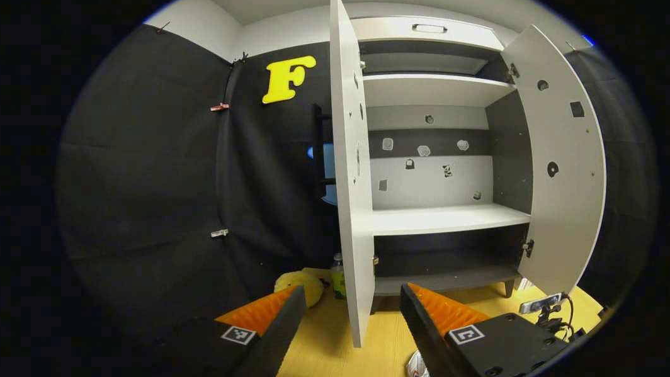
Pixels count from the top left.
The nearer to the camera, of the point at (x=281, y=77) and the point at (x=438, y=145), is the point at (x=438, y=145).
The 3D distance between the point at (x=220, y=170) and the point at (x=438, y=145) comes to 99 centimeters.
The distance of the point at (x=283, y=78) from the point at (x=281, y=77) is about 2 centimeters.
Looking at the point at (x=283, y=78) and the point at (x=464, y=284), what sits nearer the lens is the point at (x=464, y=284).
Going straight from the point at (x=486, y=287) to the point at (x=195, y=206) covers 122 centimeters.
The picture puts the point at (x=486, y=287) at a depth of 47 centimeters.
